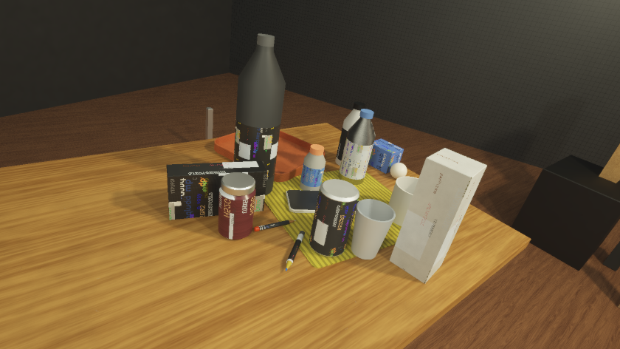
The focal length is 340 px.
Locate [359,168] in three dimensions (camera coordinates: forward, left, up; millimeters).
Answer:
(810, -116, 15)

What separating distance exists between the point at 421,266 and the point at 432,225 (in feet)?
0.267

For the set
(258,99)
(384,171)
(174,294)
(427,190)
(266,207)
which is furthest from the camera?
(384,171)

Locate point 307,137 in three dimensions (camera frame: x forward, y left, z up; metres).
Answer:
(1.051, 0.008, 0.114)

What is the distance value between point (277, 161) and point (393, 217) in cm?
38.6

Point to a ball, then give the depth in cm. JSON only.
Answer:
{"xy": [398, 170], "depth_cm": 87.3}

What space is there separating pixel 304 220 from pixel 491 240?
39.8 cm

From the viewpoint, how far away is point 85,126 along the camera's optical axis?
7.916 feet

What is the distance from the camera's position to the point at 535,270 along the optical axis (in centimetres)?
179.0

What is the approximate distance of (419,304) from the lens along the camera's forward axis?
0.534 meters

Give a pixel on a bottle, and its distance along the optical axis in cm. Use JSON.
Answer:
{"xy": [260, 109], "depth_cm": 62.5}

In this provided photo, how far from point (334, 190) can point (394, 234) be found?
20.5cm

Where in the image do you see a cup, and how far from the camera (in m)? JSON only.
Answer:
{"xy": [370, 228], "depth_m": 0.562}

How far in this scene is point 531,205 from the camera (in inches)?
77.09

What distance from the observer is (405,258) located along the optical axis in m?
0.587

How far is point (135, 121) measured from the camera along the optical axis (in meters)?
2.607

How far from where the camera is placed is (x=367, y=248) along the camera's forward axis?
586mm

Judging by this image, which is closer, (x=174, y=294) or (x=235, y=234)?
(x=174, y=294)

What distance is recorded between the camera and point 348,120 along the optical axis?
864 millimetres

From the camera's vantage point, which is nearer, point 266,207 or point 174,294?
point 174,294

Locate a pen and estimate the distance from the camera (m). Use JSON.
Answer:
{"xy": [294, 249], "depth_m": 0.581}
